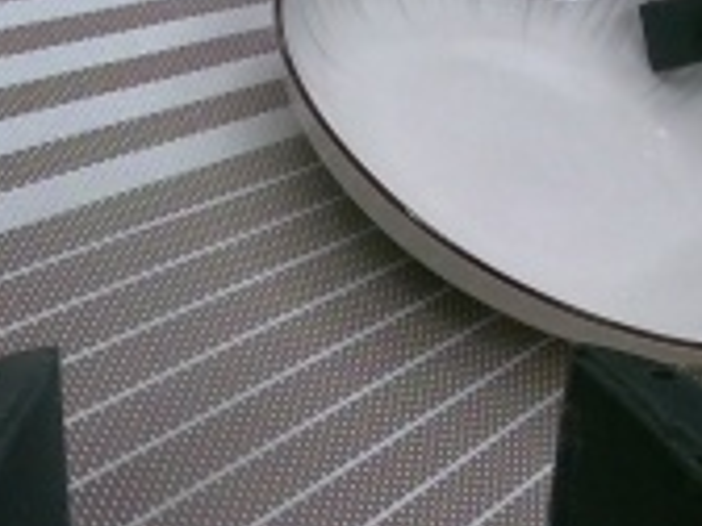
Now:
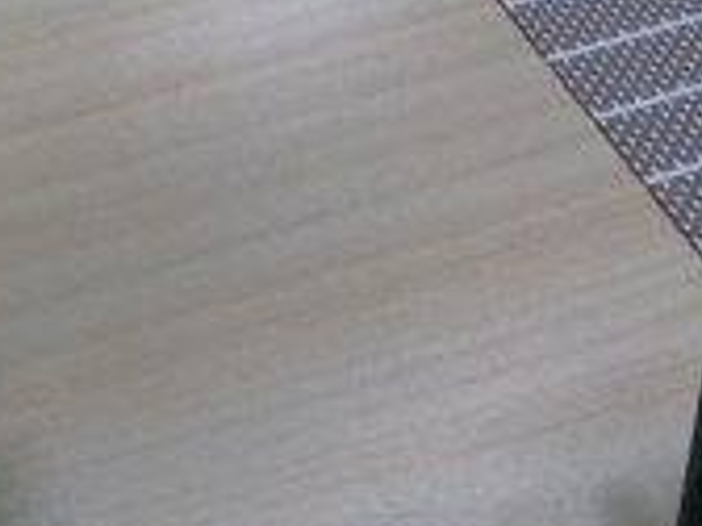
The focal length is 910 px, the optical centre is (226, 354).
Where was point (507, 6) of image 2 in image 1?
out of view
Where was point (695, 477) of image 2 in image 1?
on the gripper
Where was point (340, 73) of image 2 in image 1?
out of view
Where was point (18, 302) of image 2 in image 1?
out of view
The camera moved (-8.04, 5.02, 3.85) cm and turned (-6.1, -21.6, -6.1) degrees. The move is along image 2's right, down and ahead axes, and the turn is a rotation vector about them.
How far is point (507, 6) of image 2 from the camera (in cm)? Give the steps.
In image 1: out of view, so can't triangulate
Depth ≈ 14.4 cm
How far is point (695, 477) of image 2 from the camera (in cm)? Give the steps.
In image 1: it moves with the camera, so can't triangulate
Depth ≈ 8.9 cm
